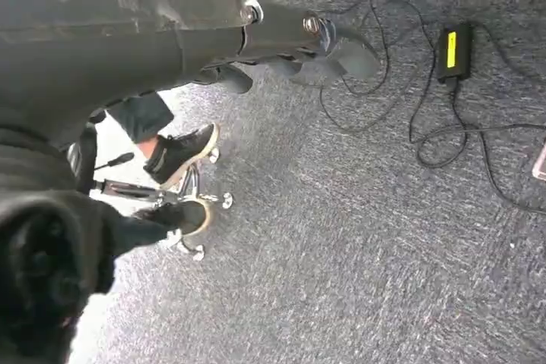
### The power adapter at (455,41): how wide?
6.0 centimeters.

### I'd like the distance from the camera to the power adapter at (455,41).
63.2 centimeters.

